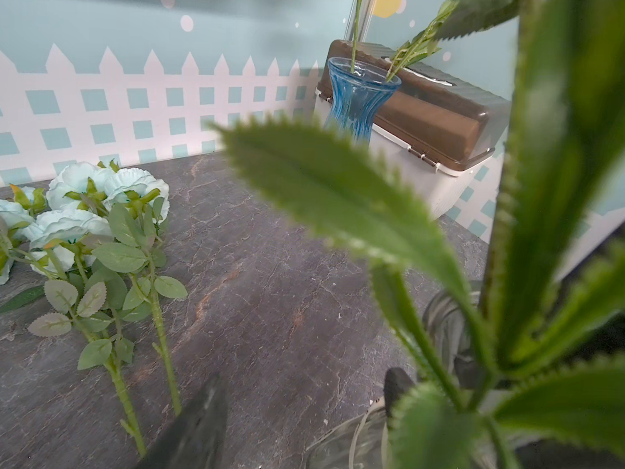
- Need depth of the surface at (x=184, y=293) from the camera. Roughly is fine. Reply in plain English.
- By my estimate, the surface at (x=184, y=293) is 288 millimeters from the camera.
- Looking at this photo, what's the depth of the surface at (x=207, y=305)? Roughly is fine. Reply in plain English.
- The surface at (x=207, y=305) lies at roughly 321 millimeters from the camera.
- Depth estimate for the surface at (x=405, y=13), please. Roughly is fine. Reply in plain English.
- The scene depth at the surface at (x=405, y=13) is 596 millimeters.
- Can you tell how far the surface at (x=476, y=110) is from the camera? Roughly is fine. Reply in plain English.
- The distance between the camera and the surface at (x=476, y=110) comes out to 413 millimeters.
